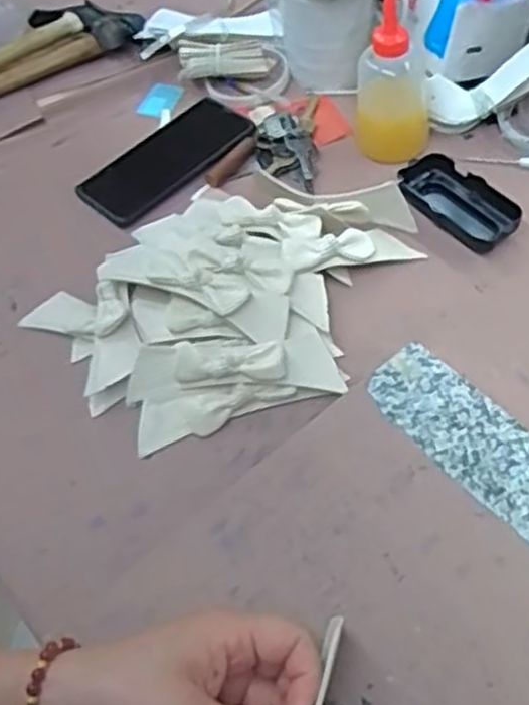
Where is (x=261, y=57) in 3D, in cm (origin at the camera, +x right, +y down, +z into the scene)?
(-0.1, -29.6, 76.4)

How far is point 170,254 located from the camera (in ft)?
1.888

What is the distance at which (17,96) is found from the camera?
806mm

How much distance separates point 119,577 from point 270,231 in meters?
0.278

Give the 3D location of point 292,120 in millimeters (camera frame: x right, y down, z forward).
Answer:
(27, -216, 705)

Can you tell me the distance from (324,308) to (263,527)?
181 millimetres

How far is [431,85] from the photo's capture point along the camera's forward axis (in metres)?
0.680

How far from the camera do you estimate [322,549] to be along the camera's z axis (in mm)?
466

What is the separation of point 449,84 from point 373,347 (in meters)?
0.273

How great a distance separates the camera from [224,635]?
387 millimetres

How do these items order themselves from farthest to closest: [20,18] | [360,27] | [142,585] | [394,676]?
[20,18] > [360,27] > [142,585] > [394,676]

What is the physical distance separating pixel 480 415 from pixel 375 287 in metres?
0.151

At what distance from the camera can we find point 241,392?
0.546 meters

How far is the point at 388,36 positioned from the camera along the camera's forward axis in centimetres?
61.2

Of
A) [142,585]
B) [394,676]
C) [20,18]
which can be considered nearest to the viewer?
[394,676]

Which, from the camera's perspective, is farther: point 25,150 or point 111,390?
point 25,150

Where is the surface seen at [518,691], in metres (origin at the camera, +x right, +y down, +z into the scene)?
(0.134, 0.177, 0.406)

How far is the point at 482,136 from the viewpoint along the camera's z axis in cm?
69.2

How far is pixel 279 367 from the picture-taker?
0.537 meters

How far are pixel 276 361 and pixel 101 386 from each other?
127mm

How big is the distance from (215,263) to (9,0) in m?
0.441

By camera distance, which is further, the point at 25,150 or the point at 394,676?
the point at 25,150

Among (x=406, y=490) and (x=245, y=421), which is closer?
(x=406, y=490)
